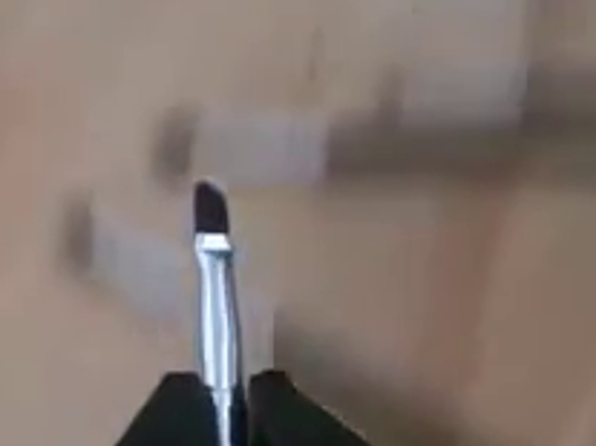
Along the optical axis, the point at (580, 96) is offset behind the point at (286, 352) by 7.1 cm.
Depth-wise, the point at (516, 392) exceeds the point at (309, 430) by 10.4 cm.
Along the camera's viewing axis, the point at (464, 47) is 26.0 cm out.
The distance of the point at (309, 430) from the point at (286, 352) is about 9.7 cm.
